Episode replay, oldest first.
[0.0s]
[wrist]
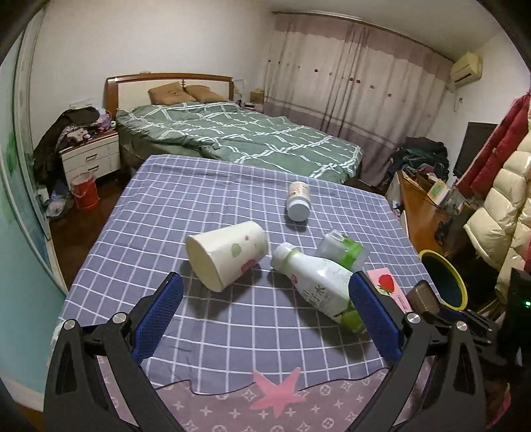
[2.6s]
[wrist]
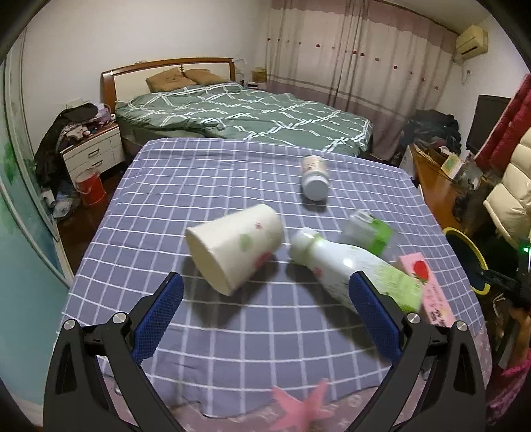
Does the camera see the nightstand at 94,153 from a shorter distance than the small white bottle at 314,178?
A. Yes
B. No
B.

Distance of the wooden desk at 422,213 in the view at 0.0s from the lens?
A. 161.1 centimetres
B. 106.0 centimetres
B.

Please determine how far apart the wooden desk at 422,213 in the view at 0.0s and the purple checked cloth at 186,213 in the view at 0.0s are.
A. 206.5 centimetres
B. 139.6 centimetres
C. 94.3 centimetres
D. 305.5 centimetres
B.

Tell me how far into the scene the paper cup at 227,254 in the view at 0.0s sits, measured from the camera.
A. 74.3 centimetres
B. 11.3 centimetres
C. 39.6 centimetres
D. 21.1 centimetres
D.

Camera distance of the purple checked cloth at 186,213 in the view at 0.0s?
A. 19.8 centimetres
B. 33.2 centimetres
B.

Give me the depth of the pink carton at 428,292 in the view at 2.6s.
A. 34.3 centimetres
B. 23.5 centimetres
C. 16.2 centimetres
C.

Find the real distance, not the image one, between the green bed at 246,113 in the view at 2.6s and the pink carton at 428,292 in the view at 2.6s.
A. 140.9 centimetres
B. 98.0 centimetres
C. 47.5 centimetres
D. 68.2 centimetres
A.

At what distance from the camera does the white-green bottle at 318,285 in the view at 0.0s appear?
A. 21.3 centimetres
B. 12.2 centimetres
A.

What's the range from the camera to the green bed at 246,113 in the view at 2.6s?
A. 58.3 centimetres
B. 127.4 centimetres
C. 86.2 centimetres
B.

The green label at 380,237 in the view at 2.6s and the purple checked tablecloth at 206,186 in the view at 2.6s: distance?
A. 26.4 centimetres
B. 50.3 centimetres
A.

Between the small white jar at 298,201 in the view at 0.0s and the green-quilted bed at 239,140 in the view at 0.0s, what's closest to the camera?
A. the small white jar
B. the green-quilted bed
A.

